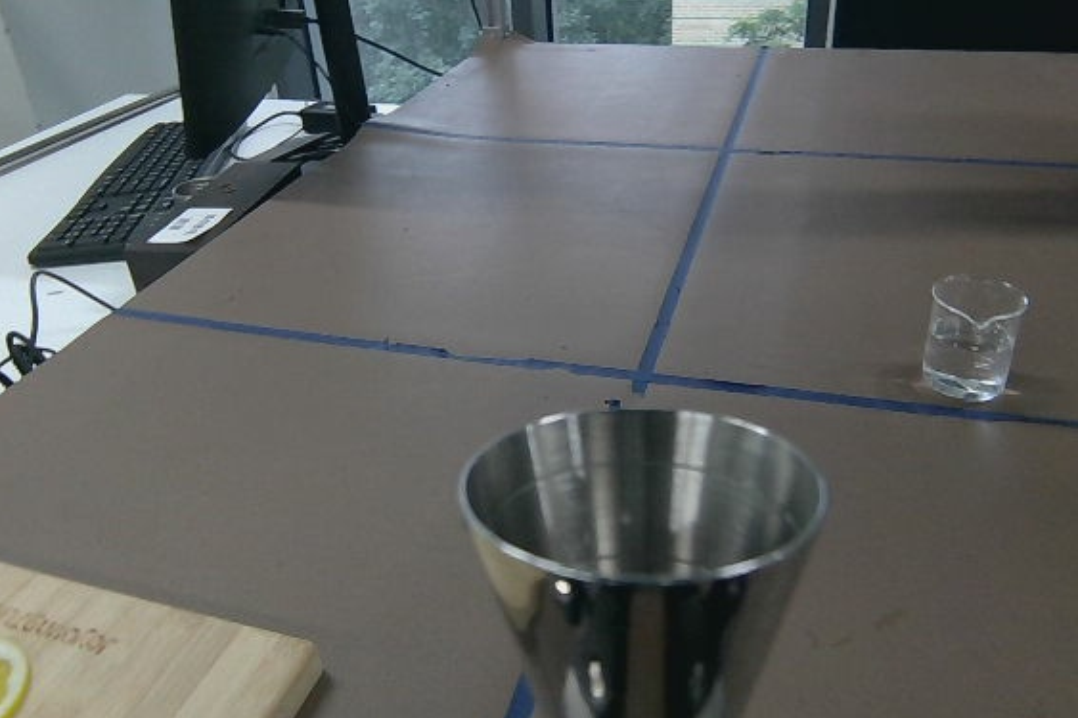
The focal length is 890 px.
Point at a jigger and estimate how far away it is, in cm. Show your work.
Location: (623, 634)
Endpoints: (493, 586), (793, 586)
Size in the image = 793 - 493 = 300 px
Real size: about 6.7 cm
Distance from the camera = focal length * real size / size in the image = 890 * 6.7 / 300 = 19.9 cm
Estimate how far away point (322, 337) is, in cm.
61.3
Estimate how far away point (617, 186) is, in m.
0.82
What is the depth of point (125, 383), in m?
0.57
